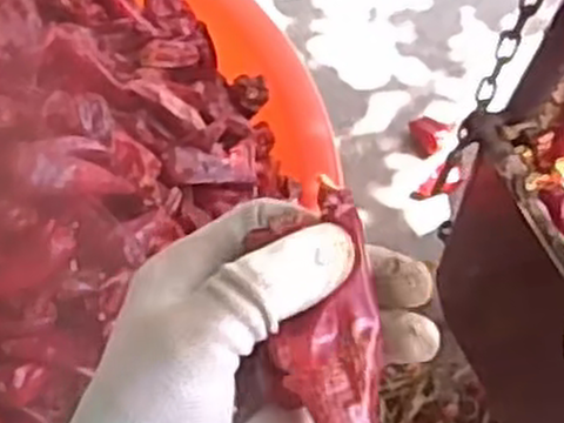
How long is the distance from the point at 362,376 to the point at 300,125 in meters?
0.471

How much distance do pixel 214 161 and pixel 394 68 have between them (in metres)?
0.439

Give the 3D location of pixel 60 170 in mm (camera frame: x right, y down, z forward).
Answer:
(-140, -26, 576)

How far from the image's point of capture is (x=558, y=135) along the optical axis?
20.28 inches

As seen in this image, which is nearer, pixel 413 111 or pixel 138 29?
pixel 138 29

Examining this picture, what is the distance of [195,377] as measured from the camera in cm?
27.1

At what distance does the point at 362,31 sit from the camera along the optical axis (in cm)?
105.9

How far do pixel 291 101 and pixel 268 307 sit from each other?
0.494m

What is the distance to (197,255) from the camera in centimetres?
31.5

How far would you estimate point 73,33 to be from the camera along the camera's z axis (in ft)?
2.150

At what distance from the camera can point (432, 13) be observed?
1.086 meters

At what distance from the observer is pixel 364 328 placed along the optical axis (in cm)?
29.5

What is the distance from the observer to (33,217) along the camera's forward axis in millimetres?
581

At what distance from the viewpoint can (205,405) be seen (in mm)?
277

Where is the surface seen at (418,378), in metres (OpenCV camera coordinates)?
(0.116, 0.144, 0.828)

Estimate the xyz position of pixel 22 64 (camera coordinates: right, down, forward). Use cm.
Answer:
(-18.8, -10.7, 65.6)

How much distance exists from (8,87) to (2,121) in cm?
3.4

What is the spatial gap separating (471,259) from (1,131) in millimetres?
328

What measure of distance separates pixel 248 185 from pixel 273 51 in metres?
0.161
